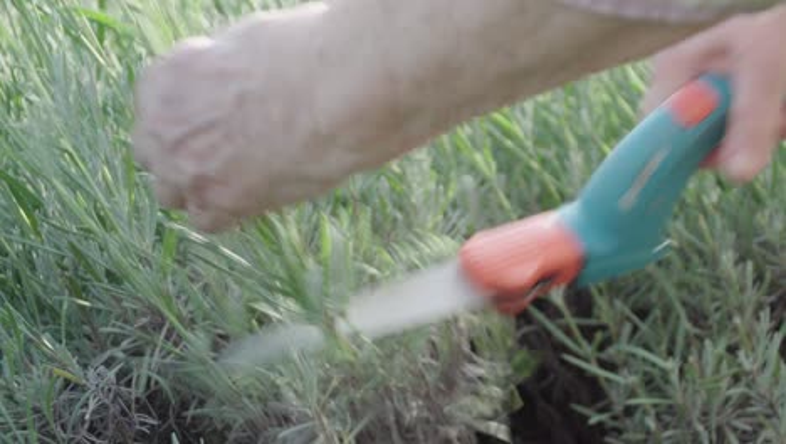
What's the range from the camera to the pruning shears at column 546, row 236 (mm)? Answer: 1247
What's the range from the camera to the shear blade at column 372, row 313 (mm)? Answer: 1317
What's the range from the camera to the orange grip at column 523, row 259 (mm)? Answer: 1231
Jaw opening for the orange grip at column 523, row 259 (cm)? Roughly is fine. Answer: 4
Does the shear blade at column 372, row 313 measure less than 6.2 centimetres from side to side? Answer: Yes.
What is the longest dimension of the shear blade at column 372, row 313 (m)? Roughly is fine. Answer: 0.15
